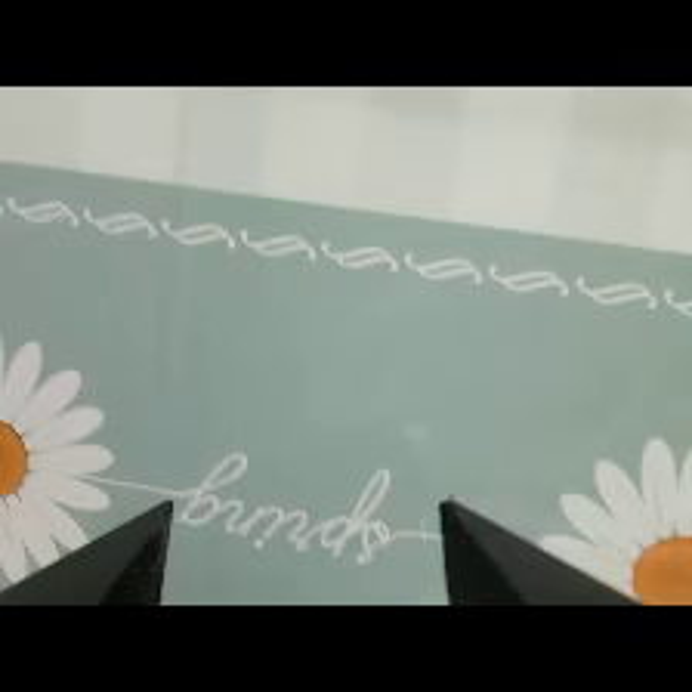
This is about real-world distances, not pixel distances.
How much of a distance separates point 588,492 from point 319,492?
117 millimetres

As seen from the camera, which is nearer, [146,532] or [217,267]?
[146,532]

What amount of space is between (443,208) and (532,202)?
37 millimetres

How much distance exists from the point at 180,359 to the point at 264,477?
2.60 inches

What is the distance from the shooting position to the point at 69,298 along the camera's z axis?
325 millimetres

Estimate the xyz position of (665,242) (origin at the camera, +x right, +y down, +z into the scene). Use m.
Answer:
(0.150, -0.058, 0.291)

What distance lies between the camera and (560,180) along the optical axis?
0.958 feet

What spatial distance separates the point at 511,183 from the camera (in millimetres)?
294

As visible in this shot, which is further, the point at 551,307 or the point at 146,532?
the point at 551,307

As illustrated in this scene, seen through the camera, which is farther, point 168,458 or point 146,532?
point 168,458

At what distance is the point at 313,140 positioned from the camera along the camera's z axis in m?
0.30

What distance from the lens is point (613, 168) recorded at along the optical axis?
28.9 cm

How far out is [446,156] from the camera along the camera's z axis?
0.30 metres

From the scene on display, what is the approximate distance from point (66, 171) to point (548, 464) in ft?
0.82

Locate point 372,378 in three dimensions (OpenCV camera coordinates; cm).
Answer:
(3.2, -0.3, 31.3)

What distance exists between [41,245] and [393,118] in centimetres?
16.6

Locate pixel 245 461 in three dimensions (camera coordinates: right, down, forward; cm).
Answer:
(-2.5, 3.5, 32.6)

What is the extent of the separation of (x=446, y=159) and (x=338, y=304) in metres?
0.07

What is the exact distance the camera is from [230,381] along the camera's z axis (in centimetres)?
32.1

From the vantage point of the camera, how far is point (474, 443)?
1.024 ft

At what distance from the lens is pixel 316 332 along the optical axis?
1.028 ft
